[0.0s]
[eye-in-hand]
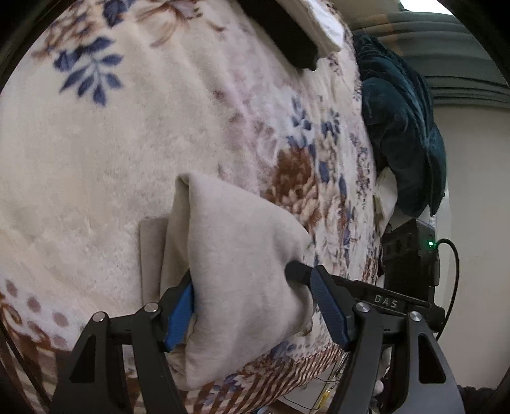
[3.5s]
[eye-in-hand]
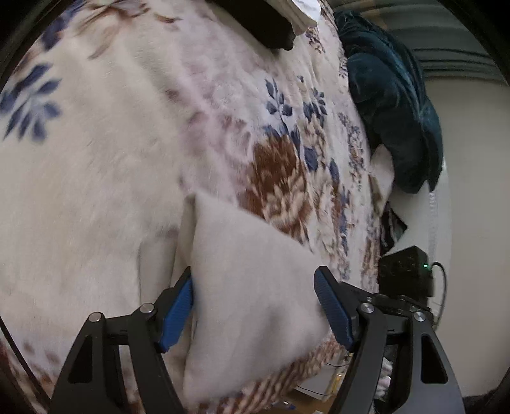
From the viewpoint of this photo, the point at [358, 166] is 554 mm away.
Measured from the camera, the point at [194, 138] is 153 mm away.
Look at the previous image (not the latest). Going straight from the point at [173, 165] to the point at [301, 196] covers 190 mm.
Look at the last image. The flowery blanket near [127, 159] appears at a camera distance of 111 mm.
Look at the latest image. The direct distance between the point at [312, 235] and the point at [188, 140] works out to 240 mm.
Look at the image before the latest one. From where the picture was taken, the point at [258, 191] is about 213 mm away.
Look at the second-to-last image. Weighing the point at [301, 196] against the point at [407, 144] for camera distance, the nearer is the point at [301, 196].
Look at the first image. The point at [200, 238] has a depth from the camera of 92 mm.
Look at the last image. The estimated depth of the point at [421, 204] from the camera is 874 mm.
